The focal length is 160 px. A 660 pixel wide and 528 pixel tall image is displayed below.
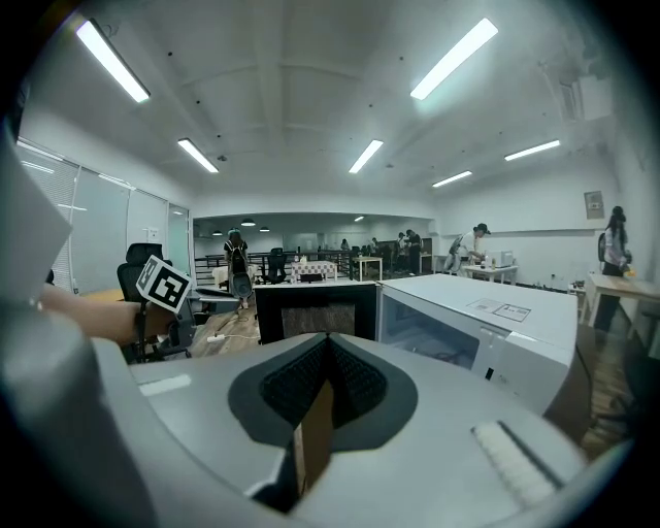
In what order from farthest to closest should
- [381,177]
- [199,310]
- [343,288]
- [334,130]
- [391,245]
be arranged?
[391,245]
[381,177]
[334,130]
[343,288]
[199,310]

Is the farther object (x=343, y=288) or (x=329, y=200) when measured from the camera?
(x=329, y=200)

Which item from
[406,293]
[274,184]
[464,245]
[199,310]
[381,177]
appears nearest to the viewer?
[199,310]

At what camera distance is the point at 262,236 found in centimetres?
472.9

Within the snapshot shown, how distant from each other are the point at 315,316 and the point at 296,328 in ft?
0.228

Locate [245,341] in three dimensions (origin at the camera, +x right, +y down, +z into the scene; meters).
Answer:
(-1.039, 1.036, 1.657)

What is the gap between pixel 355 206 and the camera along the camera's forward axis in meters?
4.401

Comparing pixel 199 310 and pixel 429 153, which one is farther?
pixel 429 153

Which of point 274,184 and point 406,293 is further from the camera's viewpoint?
point 274,184

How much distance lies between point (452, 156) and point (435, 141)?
776 millimetres

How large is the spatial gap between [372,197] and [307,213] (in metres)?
2.018

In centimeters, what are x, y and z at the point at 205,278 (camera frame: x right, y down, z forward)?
(-358.2, 60.5, 378.7)

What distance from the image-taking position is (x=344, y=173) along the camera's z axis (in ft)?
13.804

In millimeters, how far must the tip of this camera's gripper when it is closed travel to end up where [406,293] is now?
279

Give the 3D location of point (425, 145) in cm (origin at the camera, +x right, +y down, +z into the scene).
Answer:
(220.1, -259.6, 282.6)

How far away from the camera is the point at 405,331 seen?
1.523 ft

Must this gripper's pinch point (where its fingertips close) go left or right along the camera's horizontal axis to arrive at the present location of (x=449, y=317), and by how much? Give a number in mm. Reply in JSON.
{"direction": "right", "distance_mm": 198}

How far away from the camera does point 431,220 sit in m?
5.096

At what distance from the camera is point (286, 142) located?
10.001 ft

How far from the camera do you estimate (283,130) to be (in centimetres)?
266.9

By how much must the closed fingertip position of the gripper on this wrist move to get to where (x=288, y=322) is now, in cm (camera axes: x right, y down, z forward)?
(-11.7, 13.6, 32.6)

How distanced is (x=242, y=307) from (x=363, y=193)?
4283 millimetres

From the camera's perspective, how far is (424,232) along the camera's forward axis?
534.2 cm

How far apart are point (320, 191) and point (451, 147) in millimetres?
3512

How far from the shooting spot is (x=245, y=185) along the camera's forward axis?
3.692 meters

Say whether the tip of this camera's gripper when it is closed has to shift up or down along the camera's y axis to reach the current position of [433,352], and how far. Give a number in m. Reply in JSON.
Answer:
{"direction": "down", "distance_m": 0.223}

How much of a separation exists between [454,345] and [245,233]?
5339 mm
